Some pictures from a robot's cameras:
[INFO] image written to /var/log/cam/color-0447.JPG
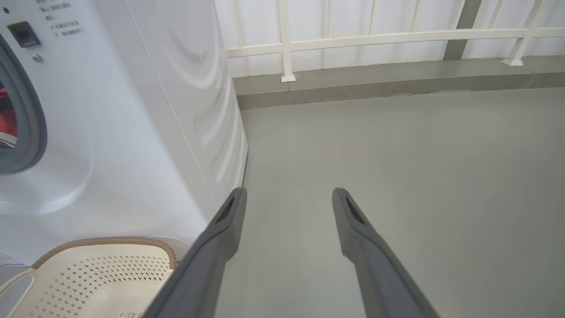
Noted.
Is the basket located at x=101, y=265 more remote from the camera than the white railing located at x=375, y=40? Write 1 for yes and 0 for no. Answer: 0
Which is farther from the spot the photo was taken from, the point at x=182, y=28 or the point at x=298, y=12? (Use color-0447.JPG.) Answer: Depth comparison of the point at x=182, y=28 and the point at x=298, y=12: the farther is the point at x=298, y=12.
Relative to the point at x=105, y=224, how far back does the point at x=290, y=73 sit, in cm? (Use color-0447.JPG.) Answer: The depth offset of the point at x=290, y=73 relative to the point at x=105, y=224 is 71.9 cm.
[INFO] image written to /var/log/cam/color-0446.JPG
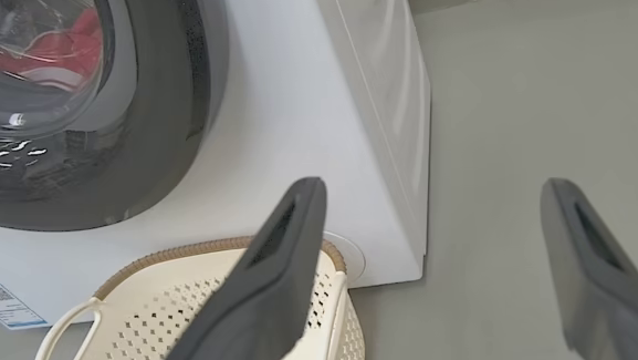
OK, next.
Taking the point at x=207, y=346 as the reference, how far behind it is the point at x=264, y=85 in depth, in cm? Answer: The depth gap between the point at x=207, y=346 and the farther point at x=264, y=85 is 41.5 cm.
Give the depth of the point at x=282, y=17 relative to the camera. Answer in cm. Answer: The range from the camera to the point at x=282, y=17 is 44.5 cm.
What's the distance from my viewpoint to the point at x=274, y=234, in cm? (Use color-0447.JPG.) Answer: The scene depth at the point at x=274, y=234 is 55.4 cm.
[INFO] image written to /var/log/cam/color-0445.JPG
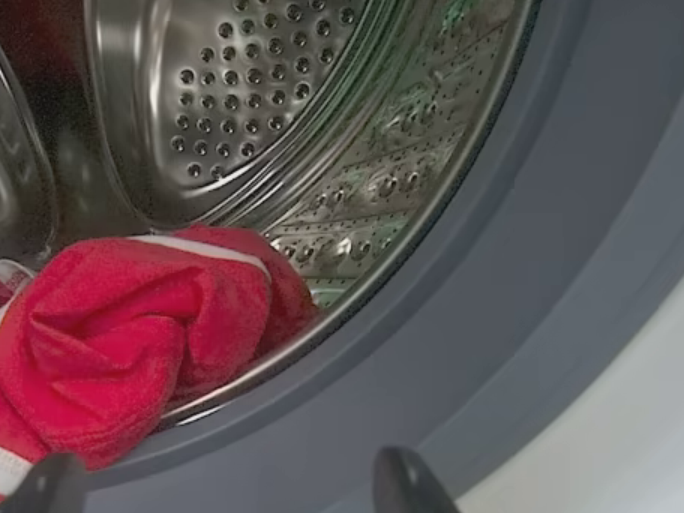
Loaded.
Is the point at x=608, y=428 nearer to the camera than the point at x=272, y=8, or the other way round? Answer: Of the two, the point at x=272, y=8 and the point at x=608, y=428, the one nearest the camera is the point at x=608, y=428.
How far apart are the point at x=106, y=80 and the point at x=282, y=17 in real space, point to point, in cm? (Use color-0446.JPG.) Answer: Between the point at x=106, y=80 and the point at x=282, y=17, the distance is 16.0 cm.
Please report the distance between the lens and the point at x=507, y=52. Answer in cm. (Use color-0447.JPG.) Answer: The depth of the point at x=507, y=52 is 107.7 cm.
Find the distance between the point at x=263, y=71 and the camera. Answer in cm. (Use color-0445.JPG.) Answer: Along the camera's viewing axis, the point at x=263, y=71 is 49.5 cm out.
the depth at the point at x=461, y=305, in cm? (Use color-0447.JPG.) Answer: The depth of the point at x=461, y=305 is 39.7 cm.
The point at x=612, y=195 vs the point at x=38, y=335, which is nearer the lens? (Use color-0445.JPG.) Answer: Of the point at x=38, y=335 and the point at x=612, y=195, the one nearer the lens is the point at x=612, y=195.
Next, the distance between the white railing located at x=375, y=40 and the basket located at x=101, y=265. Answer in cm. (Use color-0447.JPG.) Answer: The vector from the white railing located at x=375, y=40 to the basket located at x=101, y=265 has a length of 133.7 cm.
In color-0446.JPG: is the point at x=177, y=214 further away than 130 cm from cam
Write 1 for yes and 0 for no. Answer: 0
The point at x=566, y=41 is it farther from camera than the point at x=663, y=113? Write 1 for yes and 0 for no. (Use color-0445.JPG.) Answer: 1
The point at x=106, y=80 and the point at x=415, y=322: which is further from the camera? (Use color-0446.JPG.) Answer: Seen from the camera, of the point at x=106, y=80 and the point at x=415, y=322 the further one is the point at x=415, y=322.
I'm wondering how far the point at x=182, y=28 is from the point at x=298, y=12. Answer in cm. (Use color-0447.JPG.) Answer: Taking depth into account, the point at x=298, y=12 and the point at x=182, y=28 are 91.2 cm apart.
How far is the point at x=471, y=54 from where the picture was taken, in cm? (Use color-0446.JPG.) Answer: The depth of the point at x=471, y=54 is 103.5 cm.
